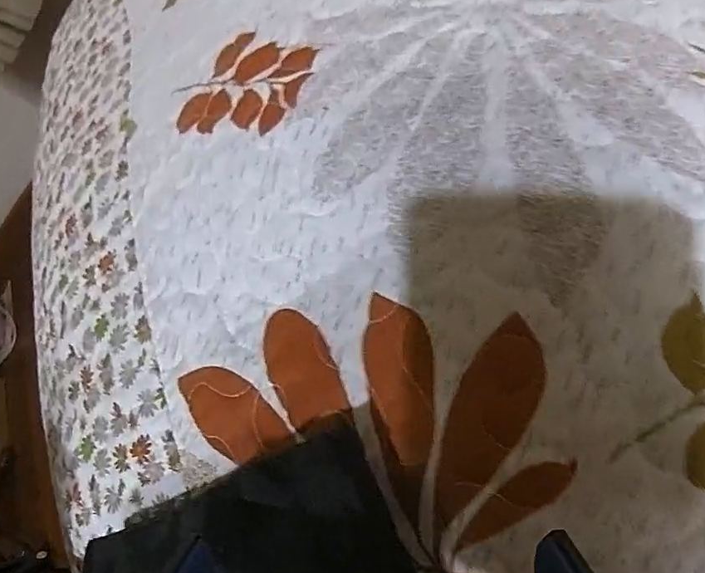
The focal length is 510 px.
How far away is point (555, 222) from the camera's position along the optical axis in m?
0.156

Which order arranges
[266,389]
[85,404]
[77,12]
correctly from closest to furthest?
[266,389] → [85,404] → [77,12]

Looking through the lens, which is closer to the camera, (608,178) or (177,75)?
(608,178)

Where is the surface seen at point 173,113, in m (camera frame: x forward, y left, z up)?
(0.255, 0.095, 0.098)

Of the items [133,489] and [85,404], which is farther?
[85,404]

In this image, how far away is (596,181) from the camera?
0.155 meters

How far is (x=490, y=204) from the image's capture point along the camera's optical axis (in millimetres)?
167

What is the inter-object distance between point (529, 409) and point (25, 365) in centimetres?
159.7

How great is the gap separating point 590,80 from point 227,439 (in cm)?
19.5

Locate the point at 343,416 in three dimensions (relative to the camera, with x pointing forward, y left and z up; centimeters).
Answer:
(17.0, 0.3, -4.4)

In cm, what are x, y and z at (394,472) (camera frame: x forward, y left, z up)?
(15.6, -1.4, -5.9)

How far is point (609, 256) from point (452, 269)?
0.051 metres

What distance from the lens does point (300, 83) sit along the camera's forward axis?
0.712 feet

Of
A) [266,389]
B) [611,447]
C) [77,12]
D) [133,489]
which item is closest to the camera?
[611,447]

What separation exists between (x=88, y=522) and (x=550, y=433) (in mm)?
235

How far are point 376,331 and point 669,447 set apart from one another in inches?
4.01

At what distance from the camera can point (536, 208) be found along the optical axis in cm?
16.0

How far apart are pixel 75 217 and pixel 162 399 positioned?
0.483 ft

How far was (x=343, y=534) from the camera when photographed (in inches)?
5.97

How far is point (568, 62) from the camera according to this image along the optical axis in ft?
0.552

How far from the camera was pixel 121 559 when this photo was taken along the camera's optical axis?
19.1 cm

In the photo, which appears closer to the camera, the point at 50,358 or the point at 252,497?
the point at 252,497

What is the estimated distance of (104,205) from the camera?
0.883 ft
